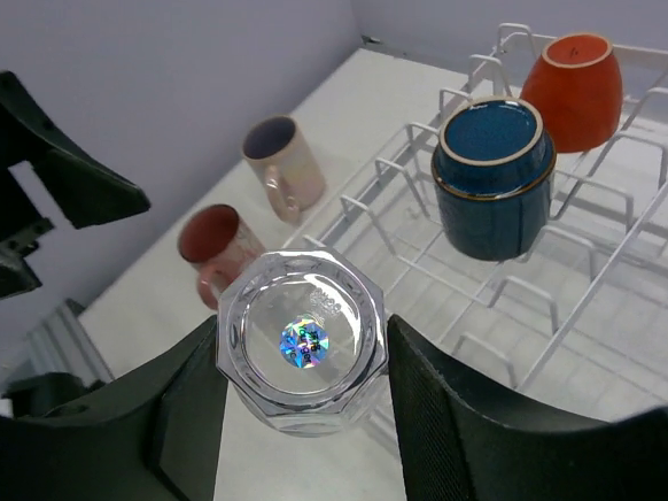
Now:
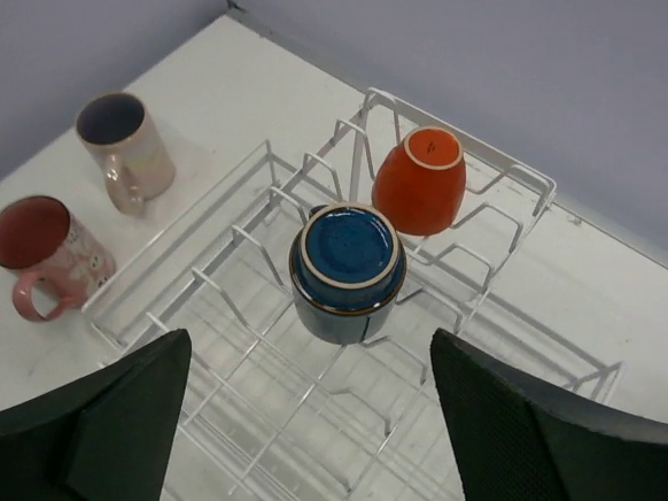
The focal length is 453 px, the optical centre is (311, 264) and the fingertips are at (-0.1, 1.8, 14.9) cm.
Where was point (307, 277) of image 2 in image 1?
[450, 167]
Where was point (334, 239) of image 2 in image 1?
[474, 130]
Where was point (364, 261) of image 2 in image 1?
[507, 142]
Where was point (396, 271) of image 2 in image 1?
[544, 147]
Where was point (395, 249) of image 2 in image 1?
[539, 125]
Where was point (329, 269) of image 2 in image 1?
[472, 154]
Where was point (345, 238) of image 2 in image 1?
[485, 127]
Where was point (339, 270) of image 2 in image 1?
[482, 153]
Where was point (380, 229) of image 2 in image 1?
[521, 113]
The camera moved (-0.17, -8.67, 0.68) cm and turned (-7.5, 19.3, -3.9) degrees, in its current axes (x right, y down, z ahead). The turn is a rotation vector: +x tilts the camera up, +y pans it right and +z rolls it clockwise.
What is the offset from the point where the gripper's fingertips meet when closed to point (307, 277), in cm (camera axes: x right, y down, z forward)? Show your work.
Match in image 1: (450, 167)
Lens distortion: small
Corrected for the turn = (450, 167) rotated by (7.5, -19.3, 3.9) degrees = (303, 113)
Parallax in y = 113 - 277 = -164 px
Pixels from centre = 113 - 264 = -151 px
Depth = (focal length * move down - pixels from centre * move ahead) / parallax = (453 * (-8.67) - (-151) * 0.68) / (-164) = (-3927.51 - (-102.68)) / (-164) = -3824.83 / (-164) = 23.3 cm
Right of the camera = (x - centre x) * depth / focal length = (307 - 311) * 23.3 / 453 = -0.2 cm
Down from the camera = (y - centre y) * depth / focal length = (277 - 264) * 23.3 / 453 = 0.7 cm
From the fingertips = (right, down, depth) - fingertips = (-0.2, 0.7, 23.3) - (-0.1, 1.8, 14.9) = (-0.1, -1.1, 8.4) cm
Between the fingers? no
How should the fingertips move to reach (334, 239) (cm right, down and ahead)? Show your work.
Match in image 1: (474, 130)
Lens distortion: small
Corrected for the turn = (474, 130) rotated by (7.5, -19.3, 3.9) degrees = (329, 80)
Parallax in y = 80 - 239 = -159 px
Pixels from centre = 80 - 264 = -184 px
Depth = (focal length * move down - pixels from centre * move ahead) / parallax = (453 * (-8.67) - (-184) * 0.68) / (-159) = (-3927.51 - (-125.12)) / (-159) = -3802.39 / (-159) = 23.9 cm
Right of the camera = (x - centre x) * depth / focal length = (334 - 311) * 23.9 / 453 = 1.2 cm
Down from the camera = (y - centre y) * depth / focal length = (239 - 264) * 23.9 / 453 = -1.3 cm
From the fingertips = (right, down, depth) - fingertips = (1.2, -1.3, 23.9) - (-0.1, 1.8, 14.9) = (1.3, -3.1, 9.0) cm
Between the fingers? no
